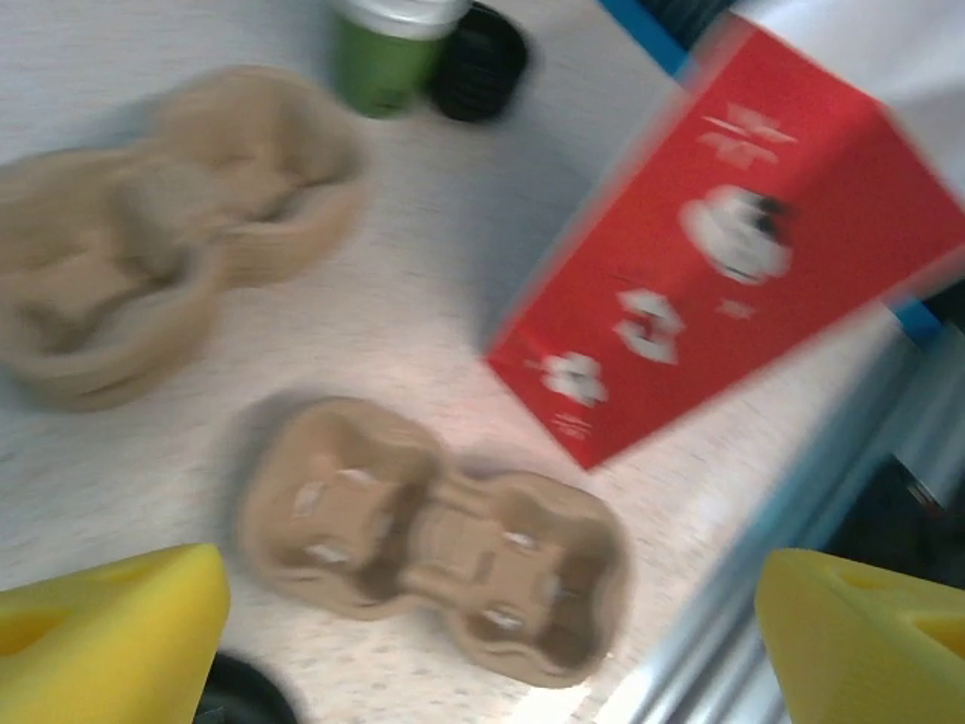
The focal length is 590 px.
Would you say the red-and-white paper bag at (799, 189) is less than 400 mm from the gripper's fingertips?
yes
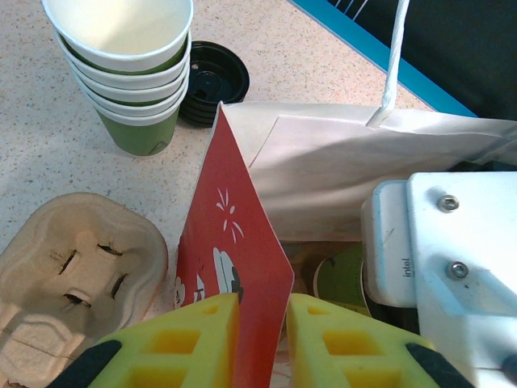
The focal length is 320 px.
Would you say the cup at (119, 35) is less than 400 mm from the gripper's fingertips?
yes
